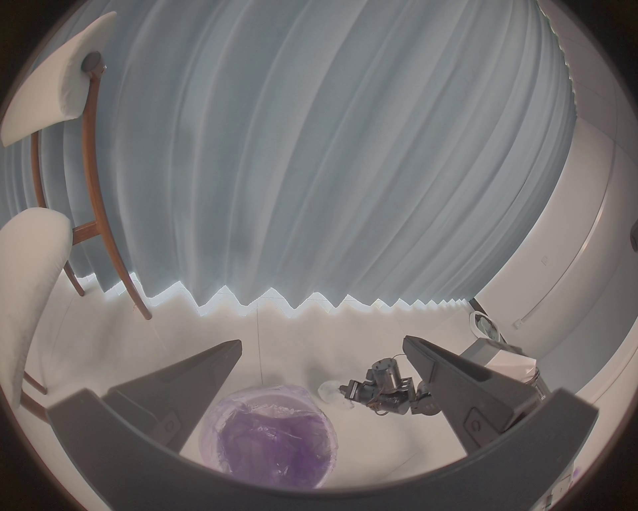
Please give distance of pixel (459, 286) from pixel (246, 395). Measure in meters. Best guess: 1.568 meters.
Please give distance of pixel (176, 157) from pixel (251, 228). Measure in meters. Best guess: 0.270 meters.
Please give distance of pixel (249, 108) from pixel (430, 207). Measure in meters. Best guess: 0.642 meters.
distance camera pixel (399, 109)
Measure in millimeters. Looks like 301 millimeters.
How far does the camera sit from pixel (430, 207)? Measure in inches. That's 22.0 inches.
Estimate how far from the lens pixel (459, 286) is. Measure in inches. Roughly 45.6 inches from the viewpoint.
